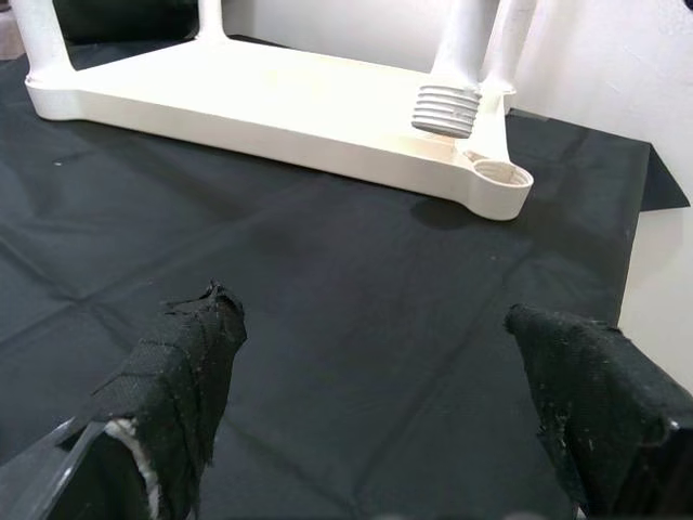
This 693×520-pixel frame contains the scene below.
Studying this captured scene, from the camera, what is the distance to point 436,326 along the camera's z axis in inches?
10.38

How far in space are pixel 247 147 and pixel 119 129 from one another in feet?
0.495

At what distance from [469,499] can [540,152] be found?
0.468 metres

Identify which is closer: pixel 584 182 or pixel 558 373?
pixel 558 373

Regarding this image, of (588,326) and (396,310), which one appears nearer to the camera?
(588,326)

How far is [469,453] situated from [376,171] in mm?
270

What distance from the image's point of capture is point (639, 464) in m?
0.063

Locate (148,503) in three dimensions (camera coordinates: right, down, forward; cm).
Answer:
(-3.0, 3.6, 6.3)

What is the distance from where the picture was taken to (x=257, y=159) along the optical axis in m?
0.431

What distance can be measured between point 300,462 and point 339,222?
0.668 ft

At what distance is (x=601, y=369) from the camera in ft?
0.237

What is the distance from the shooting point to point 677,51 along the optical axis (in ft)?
1.922

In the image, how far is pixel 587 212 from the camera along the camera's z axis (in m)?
0.413

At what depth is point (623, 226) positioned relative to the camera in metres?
0.394

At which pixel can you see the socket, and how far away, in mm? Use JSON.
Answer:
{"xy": [498, 174], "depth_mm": 391}

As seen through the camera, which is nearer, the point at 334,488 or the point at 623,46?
the point at 334,488

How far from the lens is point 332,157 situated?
0.410 meters

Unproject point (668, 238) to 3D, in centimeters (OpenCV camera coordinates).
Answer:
(45.5, -2.7, 62.7)
